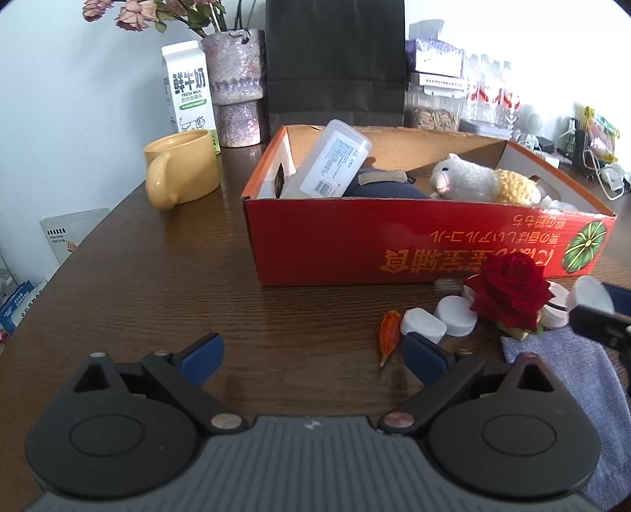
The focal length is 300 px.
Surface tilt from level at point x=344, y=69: 87°
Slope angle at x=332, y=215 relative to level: 87°
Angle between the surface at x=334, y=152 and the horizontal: 65°
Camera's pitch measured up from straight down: 53°
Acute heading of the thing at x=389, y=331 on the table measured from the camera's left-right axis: 77°
